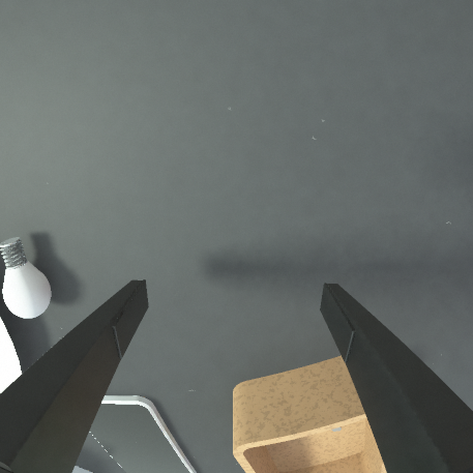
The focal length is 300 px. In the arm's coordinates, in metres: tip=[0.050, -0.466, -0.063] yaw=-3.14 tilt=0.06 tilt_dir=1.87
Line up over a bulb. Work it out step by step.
Bulb: at (23, 282)
Going straight down, the gripper lands at: (234, 263)
Offset right in the image ≈ -0.112 m
Offset up in the image ≈ -0.005 m
Image right, in the arm's axes = (cos(yaw), sin(yaw)) = (cos(-3.14), sin(-3.14)) = (-1.000, -0.002)
Image up, in the arm's axes = (-sin(yaw), cos(yaw)) = (0.002, -1.000)
Move = offset right × image right + offset up × image up = -0.112 × (-1.000, -0.002) + (-0.005) × (0.002, -1.000) = (0.112, 0.005) m
Goal = tip + move = (0.050, -0.466) + (0.112, 0.005) = (0.162, -0.461) m
Length of the move = √(0.112² + 0.005²) = 0.112 m
Already lined up (within 0.02 m)? 0.112 ≥ 0.02, so no
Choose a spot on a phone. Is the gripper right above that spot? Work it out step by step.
Phone: at (142, 442)
Going straight down, the gripper lands at: (234, 263)
Offset right in the image ≈ -0.073 m
Offset up in the image ≈ -0.166 m
Image right, in the arm's axes = (cos(yaw), sin(yaw)) = (cos(-3.14), sin(-3.14)) = (-1.000, -0.002)
Image up, in the arm's axes = (-sin(yaw), cos(yaw)) = (0.002, -1.000)
Move = offset right × image right + offset up × image up = -0.073 × (-1.000, -0.002) + (-0.166) × (0.002, -1.000) = (0.073, 0.166) m
Goal = tip + move = (0.050, -0.466) + (0.073, 0.166) = (0.123, -0.300) m
Length of the move = √(0.073² + 0.166²) = 0.181 m
Lined up (within 0.02 m)? 0.181 ≥ 0.02, so no
